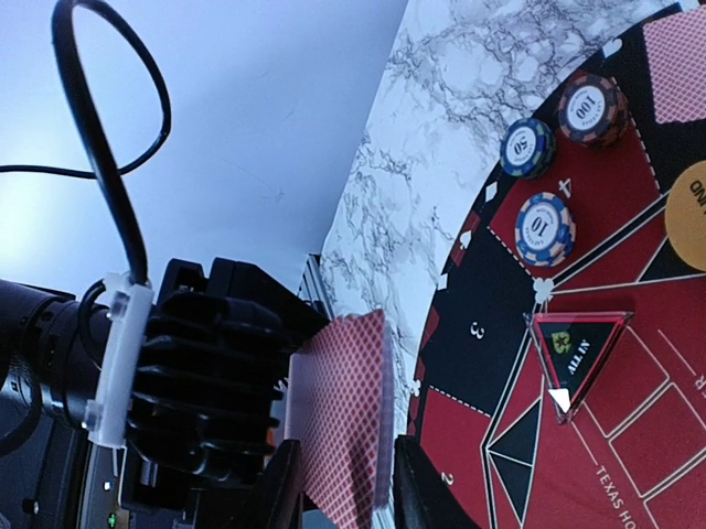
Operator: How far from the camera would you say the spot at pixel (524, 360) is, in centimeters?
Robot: I'd estimate 20.8 centimeters.
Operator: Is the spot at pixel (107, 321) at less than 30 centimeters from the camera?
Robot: Yes.
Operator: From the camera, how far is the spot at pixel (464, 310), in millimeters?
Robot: Somewhere near 271 millimeters.
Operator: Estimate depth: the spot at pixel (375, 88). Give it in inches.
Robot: 21.3 inches, roughly.
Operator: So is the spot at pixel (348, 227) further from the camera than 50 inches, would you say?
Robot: No.
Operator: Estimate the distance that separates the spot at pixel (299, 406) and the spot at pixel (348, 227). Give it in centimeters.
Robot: They're about 38.9 centimeters apart.
